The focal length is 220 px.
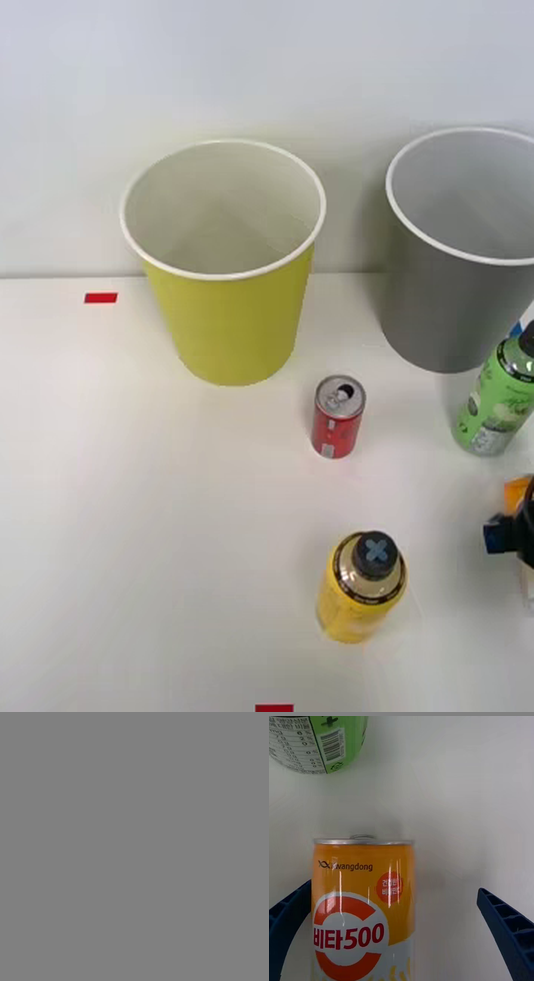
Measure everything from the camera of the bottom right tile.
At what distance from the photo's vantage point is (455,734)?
0.15 meters

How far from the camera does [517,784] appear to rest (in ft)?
0.55

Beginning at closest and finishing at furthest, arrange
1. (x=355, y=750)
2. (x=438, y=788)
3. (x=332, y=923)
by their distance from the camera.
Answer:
1. (x=332, y=923)
2. (x=355, y=750)
3. (x=438, y=788)

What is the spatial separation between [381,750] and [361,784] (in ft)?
0.09

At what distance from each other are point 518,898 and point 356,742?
16.1 centimetres

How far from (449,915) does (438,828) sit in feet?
0.20

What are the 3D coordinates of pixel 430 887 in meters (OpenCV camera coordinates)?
(0.020, 0.027, 0.154)

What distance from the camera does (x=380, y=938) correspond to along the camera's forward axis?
9.5 cm

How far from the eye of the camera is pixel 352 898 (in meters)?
0.09

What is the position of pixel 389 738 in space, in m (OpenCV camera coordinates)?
(-0.008, -0.076, 0.144)

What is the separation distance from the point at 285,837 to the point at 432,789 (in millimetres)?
102

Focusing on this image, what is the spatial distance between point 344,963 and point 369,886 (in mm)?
32

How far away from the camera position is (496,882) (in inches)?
6.54

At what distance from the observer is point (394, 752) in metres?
0.14

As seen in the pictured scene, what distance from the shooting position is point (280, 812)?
0.13 m

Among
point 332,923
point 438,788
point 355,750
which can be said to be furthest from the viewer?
point 438,788

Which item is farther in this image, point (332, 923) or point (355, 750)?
point (355, 750)

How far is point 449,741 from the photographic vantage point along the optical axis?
0.505ft

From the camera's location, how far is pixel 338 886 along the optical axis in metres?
0.09

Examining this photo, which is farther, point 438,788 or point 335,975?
point 438,788

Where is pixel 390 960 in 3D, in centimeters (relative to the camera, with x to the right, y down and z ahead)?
(-0.5, 4.9, 9.7)

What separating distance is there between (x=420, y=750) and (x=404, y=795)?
3.5cm
